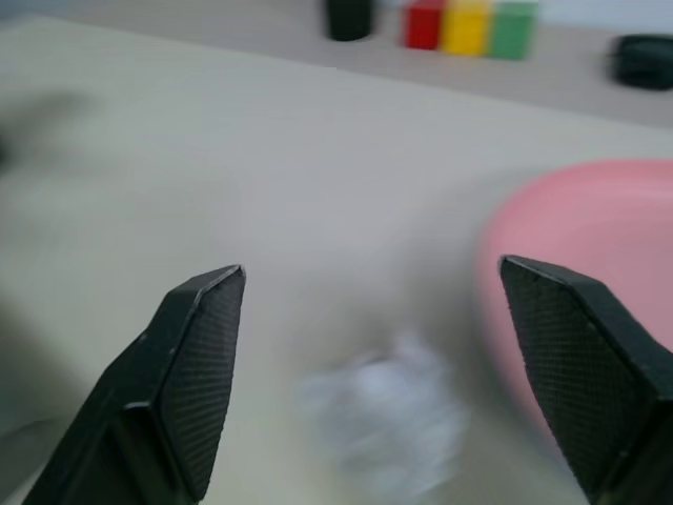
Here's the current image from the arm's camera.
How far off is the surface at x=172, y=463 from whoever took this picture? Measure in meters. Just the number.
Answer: 0.06
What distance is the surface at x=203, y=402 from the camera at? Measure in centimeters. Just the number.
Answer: 7
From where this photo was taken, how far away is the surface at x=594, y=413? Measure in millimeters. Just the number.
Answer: 66
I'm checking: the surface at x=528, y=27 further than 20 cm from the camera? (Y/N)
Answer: Y.
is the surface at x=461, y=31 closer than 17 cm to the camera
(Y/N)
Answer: N.
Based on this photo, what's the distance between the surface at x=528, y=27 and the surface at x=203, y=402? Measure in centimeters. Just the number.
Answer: 45
